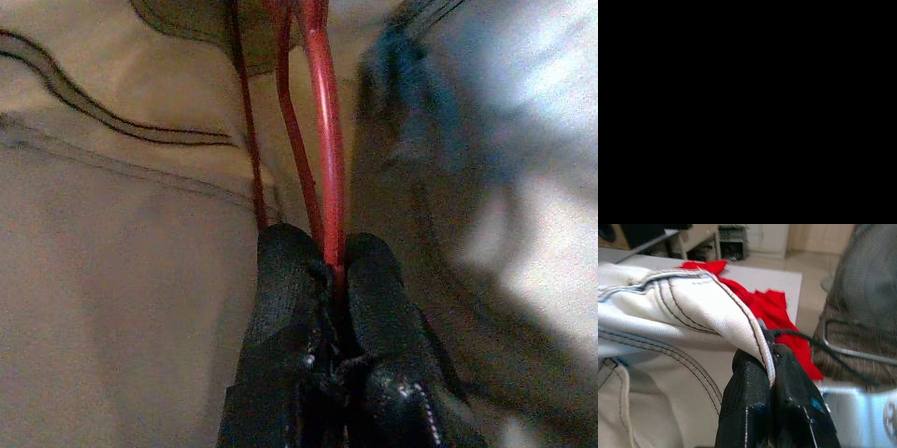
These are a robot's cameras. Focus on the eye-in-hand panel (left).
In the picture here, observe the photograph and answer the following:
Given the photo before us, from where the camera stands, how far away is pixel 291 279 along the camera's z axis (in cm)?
6.9

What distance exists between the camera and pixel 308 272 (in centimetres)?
7.0

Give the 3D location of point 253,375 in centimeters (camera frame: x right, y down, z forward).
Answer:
(-0.7, 2.5, 6.0)

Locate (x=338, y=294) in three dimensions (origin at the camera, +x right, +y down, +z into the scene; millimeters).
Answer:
(7, 14, 71)

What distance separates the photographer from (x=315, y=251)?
77 millimetres

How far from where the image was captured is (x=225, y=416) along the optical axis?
0.198ft

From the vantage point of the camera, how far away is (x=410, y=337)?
6.1cm

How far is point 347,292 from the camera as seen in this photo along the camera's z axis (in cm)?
7.0

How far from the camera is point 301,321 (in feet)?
0.204

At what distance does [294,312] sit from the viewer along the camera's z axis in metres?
0.064

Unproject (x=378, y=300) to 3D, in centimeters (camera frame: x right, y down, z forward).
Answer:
(1.4, 1.4, 6.6)

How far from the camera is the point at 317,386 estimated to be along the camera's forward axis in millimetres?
56
